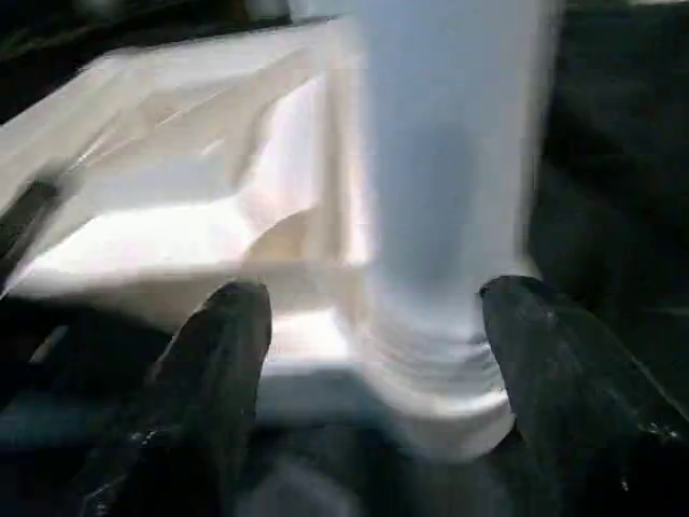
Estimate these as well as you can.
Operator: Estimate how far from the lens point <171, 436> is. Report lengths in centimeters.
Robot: 5.5cm
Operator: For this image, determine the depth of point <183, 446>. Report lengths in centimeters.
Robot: 5.5cm
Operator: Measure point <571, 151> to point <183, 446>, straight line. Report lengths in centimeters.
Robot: 26.7cm
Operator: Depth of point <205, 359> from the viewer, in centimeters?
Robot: 6.8cm
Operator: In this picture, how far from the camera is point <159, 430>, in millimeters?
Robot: 56mm
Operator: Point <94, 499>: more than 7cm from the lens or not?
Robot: No
